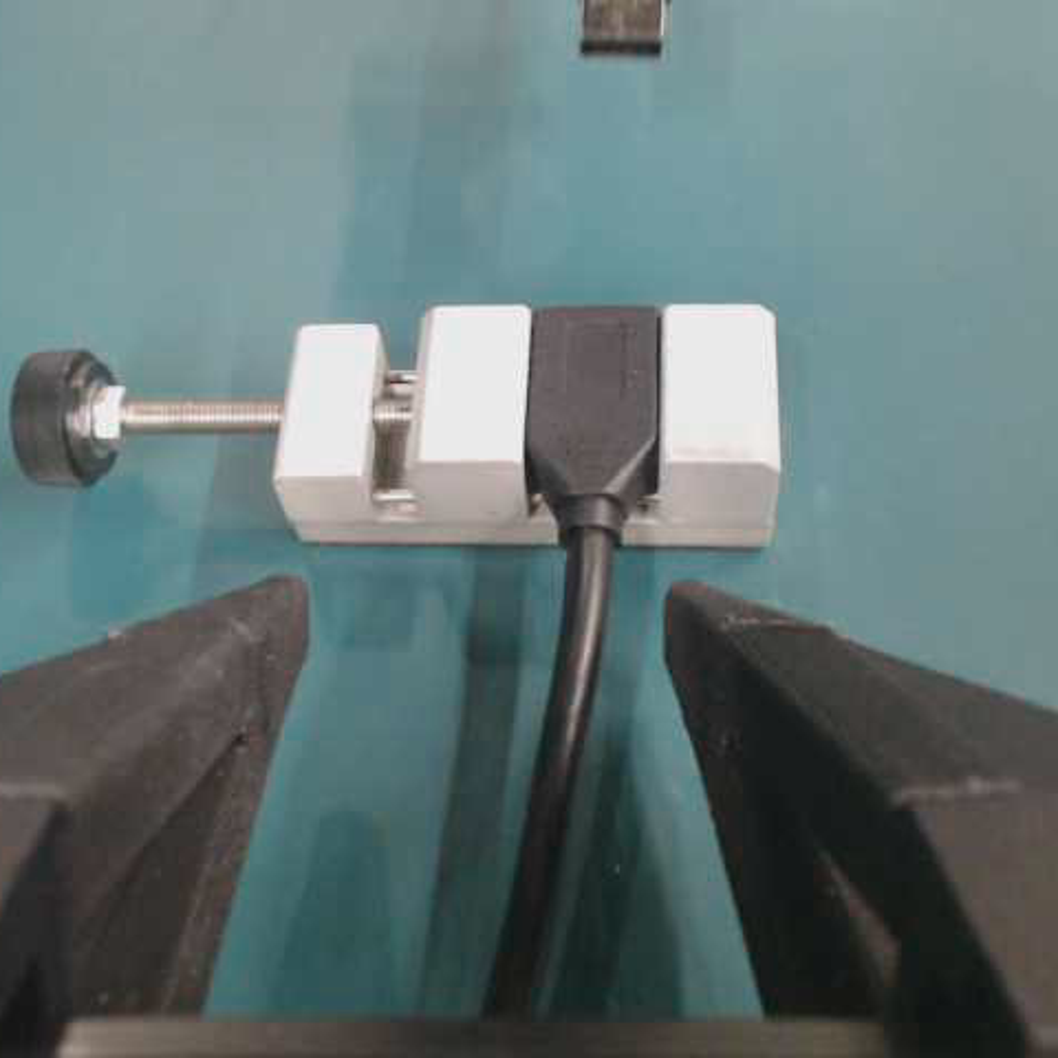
Operator: From this vantage point, how far off is the connector at x=596, y=358? No need to be exact.
Robot: 17 cm.
